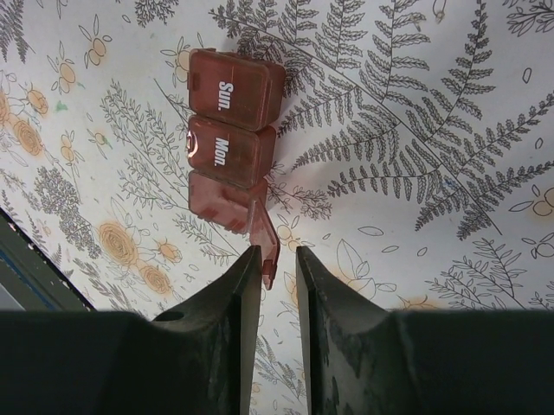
Tell me how much farther the gripper must advance to line up with the dark-red pill box at (232, 130). (Unit: inches) Number only.

1.8

does the gripper need to shift right to line up with the dark-red pill box at (232, 130)

No

